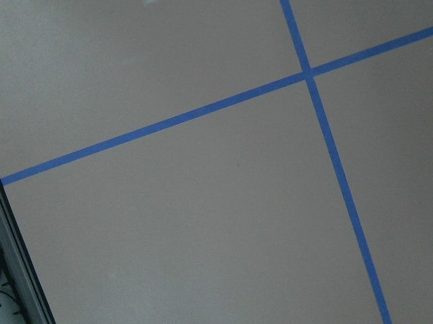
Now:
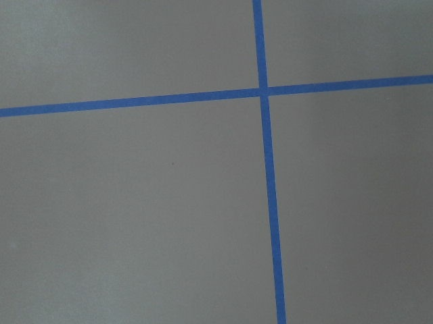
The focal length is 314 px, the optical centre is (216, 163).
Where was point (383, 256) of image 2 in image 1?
out of view
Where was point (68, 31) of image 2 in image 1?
[105, 65]
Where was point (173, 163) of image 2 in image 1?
[238, 165]
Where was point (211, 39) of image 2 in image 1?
[244, 36]
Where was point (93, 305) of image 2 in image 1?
[198, 310]
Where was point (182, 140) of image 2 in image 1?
[241, 141]
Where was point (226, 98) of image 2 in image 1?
[273, 89]
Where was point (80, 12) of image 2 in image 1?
[111, 44]
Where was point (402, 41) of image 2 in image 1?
out of view
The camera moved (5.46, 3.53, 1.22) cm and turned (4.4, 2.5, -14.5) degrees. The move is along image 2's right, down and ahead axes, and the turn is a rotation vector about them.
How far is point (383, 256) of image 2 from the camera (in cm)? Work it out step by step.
Same point in image 1: out of view, so can't triangulate
Depth by eye ≈ 36.0 cm
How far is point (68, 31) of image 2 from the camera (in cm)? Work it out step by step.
Same point in image 1: (105, 65)
Lens distortion: small
Corrected for the turn = (105, 65) rotated by (-4.4, -2.5, 14.5) degrees = (117, 64)
Parallax in x = 117 - 68 = 49 px
Pixels from centre = 117 - 216 = -99 px
Depth = (focal length · move right - pixels from centre · move ahead) / parallax = (314 · 5.46 - (-99) · 1.22) / 49 = (1714.44 - (-120.78)) / 49 = 1835.22 / 49 = 37.5 cm
